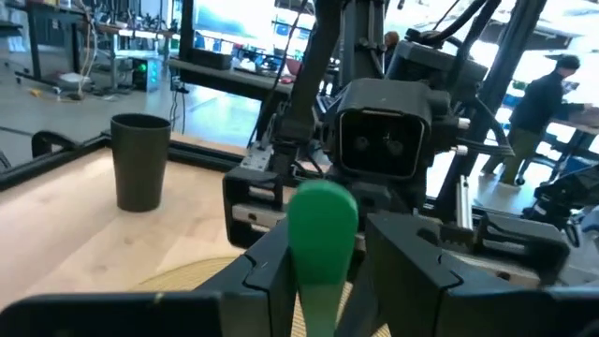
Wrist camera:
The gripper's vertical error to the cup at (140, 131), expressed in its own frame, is 2.9 centimetres down.
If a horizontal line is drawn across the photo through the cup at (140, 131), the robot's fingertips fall below it.
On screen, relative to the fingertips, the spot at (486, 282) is lower.
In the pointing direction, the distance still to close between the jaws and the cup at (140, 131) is 28.9 centimetres.
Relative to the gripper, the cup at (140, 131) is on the left.
